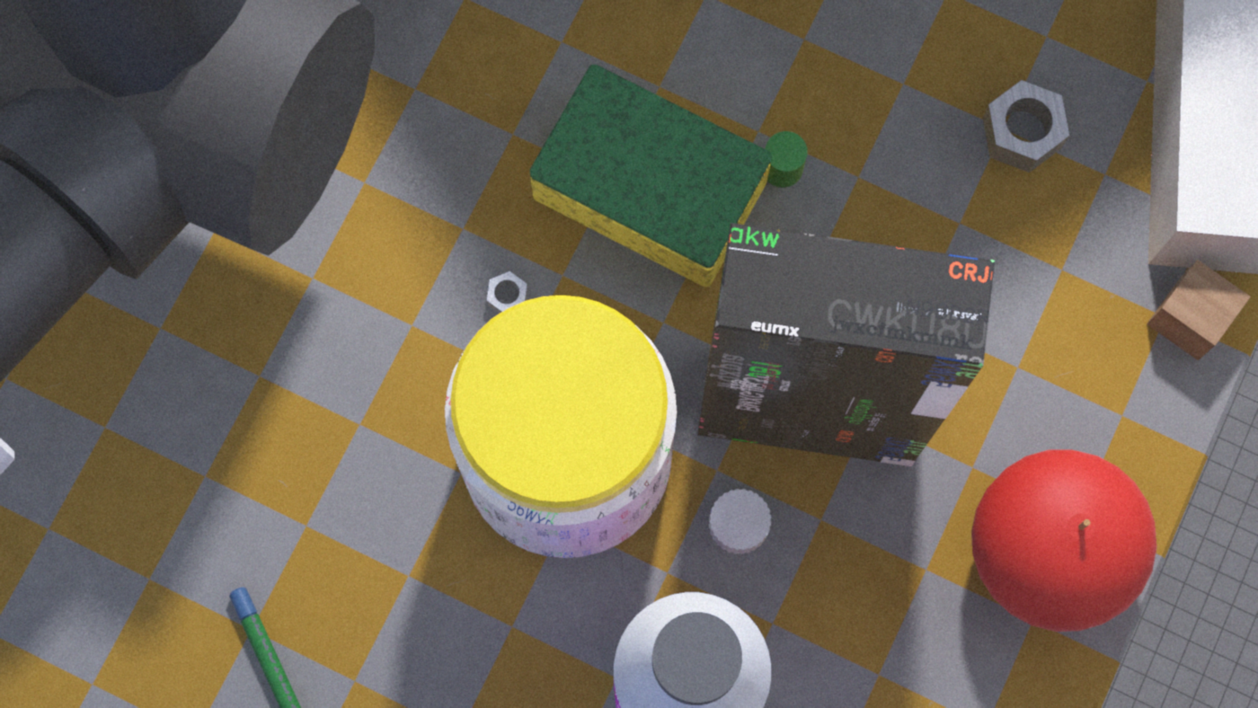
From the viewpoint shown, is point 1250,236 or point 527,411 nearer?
point 527,411

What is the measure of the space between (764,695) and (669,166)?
24.5 centimetres

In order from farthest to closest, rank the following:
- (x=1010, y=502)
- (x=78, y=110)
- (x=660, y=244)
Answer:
1. (x=660, y=244)
2. (x=1010, y=502)
3. (x=78, y=110)

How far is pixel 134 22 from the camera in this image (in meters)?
0.712

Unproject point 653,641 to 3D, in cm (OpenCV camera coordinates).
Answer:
(0.9, 9.9, 71.2)

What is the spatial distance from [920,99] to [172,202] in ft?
1.113

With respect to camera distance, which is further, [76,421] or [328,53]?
[76,421]

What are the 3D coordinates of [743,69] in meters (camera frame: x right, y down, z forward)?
(0.051, -0.126, 0.917)

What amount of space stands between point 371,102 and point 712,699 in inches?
13.87

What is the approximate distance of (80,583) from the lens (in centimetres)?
86.2

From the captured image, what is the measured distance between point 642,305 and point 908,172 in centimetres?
13.1

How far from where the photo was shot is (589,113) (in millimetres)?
874

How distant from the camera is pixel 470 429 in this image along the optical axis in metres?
0.765

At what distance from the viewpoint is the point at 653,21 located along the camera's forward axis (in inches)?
36.33

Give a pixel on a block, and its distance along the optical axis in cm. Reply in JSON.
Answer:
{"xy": [1198, 310], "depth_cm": 86.3}

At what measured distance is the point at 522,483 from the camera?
760 millimetres

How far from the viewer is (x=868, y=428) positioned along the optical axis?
2.674 feet

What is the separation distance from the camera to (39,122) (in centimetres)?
74.0

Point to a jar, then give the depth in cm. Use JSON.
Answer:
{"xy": [562, 425], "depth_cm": 76.5}
